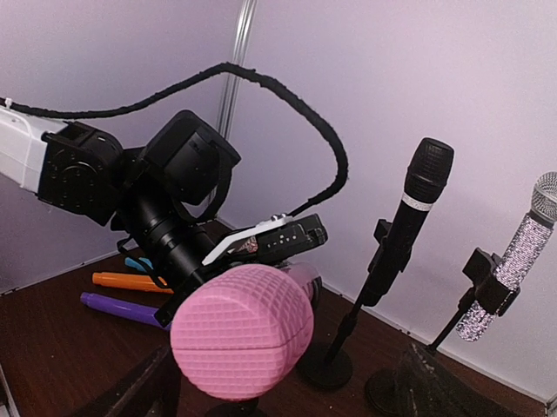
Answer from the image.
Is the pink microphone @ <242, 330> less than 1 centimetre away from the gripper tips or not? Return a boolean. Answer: False
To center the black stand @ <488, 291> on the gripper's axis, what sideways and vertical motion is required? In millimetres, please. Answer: Shift 250 millimetres to the right and 125 millimetres down.
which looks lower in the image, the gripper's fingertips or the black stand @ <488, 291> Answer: The gripper's fingertips are lower in the image.
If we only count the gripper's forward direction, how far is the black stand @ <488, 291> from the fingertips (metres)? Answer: 0.163 metres.
